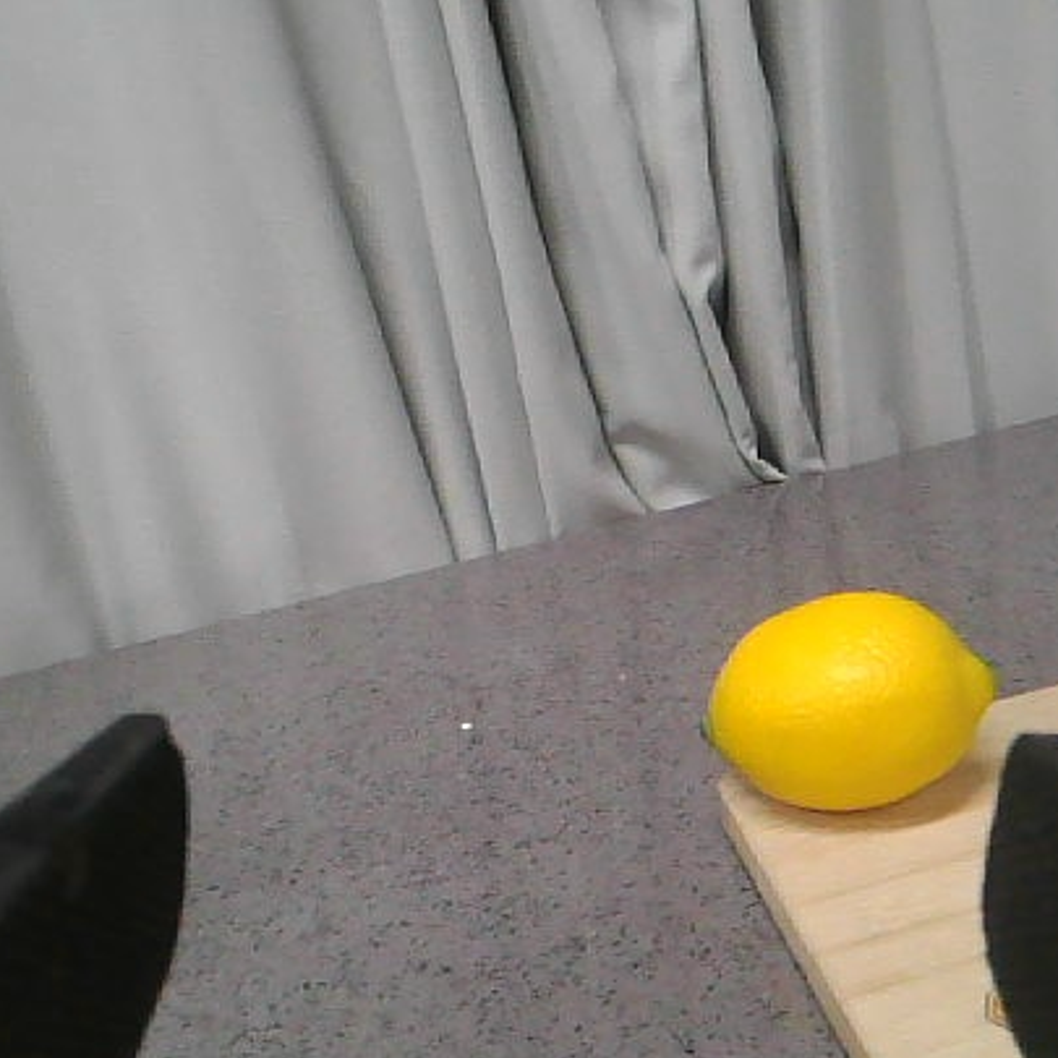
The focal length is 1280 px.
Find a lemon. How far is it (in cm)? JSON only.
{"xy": [847, 701], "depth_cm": 38.5}
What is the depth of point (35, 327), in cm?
69.1
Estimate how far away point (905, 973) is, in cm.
34.3
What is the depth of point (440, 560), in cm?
74.8
